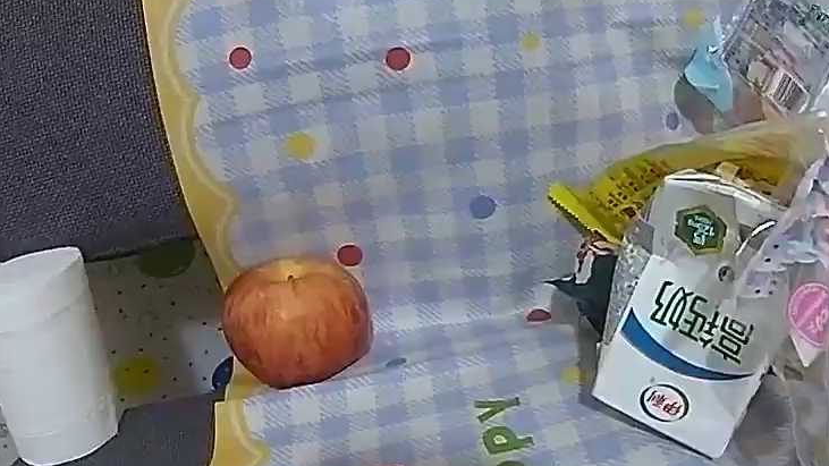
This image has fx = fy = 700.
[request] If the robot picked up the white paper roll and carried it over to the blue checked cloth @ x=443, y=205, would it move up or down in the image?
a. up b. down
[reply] a.
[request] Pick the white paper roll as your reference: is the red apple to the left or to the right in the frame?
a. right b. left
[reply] a.
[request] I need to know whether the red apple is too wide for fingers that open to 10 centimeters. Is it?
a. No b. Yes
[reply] a.
